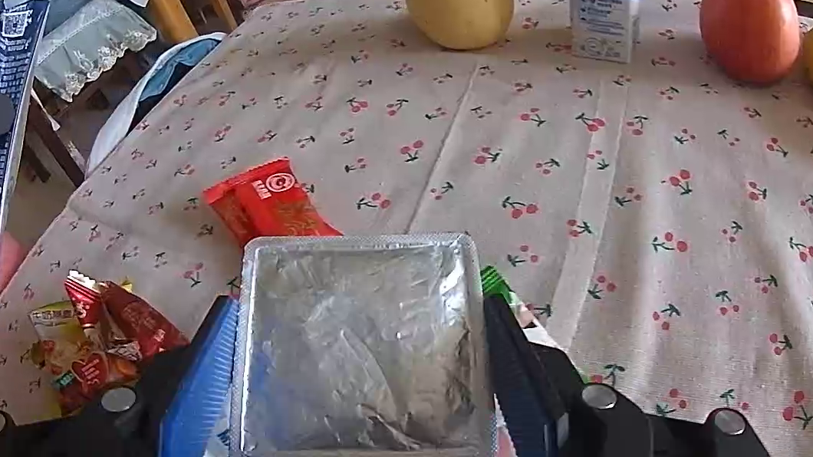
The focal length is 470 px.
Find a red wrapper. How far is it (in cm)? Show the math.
Position in the image: (270, 206)
Endpoints: (234, 240), (304, 189)
Size in the image = sqrt((304 - 234)^2 + (240 - 189)^2) = 87 px
True size: about 4.8 cm
Depth = focal length * true size / size in the image = 470 * 4.8 / 87 = 25.9 cm
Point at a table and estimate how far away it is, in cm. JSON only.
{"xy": [669, 215], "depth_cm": 19.5}
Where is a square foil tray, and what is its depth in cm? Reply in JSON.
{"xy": [362, 345], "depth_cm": 10.5}
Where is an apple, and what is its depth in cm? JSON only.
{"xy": [750, 23], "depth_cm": 20.3}
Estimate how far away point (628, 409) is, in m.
0.065
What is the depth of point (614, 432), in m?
0.060
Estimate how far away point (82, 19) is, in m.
1.131
